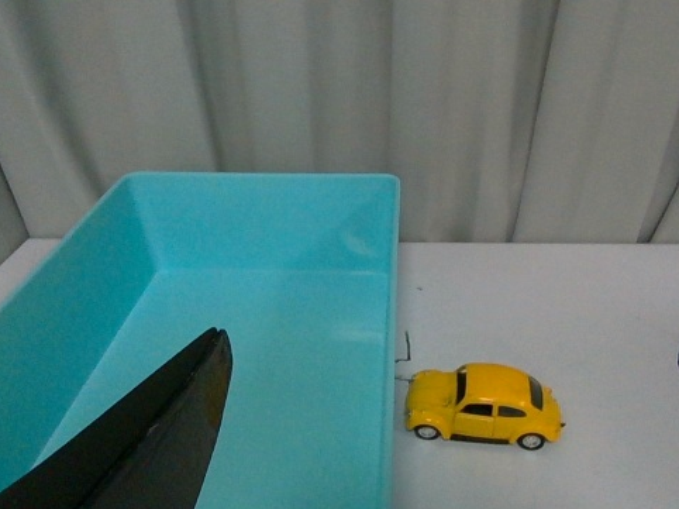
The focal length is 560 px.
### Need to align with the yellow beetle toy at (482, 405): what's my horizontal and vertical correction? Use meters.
right by 0.047, down by 0.220

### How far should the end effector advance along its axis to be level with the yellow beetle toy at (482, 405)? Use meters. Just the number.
0.176

